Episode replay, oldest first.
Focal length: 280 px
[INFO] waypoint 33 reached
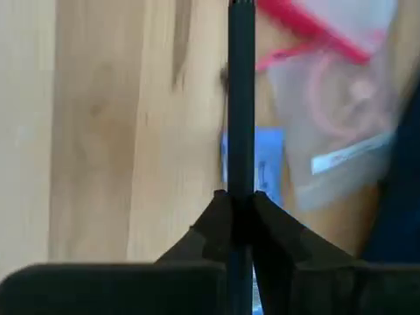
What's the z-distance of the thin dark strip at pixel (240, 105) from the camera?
0.10 m
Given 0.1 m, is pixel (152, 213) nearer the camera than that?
no
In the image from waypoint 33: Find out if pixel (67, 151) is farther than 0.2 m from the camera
no
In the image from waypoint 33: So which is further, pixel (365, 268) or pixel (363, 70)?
pixel (363, 70)
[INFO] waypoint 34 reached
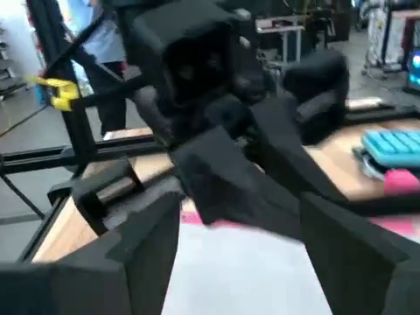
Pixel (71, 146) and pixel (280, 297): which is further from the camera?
pixel (71, 146)
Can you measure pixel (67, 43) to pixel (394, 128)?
0.65 m
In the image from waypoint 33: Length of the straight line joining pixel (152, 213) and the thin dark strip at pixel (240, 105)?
0.09 m
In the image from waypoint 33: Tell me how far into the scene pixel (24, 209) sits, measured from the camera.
0.14 m
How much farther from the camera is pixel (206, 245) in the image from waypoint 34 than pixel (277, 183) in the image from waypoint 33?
0.15 m
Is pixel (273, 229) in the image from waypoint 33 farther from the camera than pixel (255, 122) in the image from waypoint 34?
no
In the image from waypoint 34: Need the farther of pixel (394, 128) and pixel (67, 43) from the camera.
pixel (394, 128)
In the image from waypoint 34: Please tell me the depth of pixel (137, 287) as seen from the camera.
0.06 m
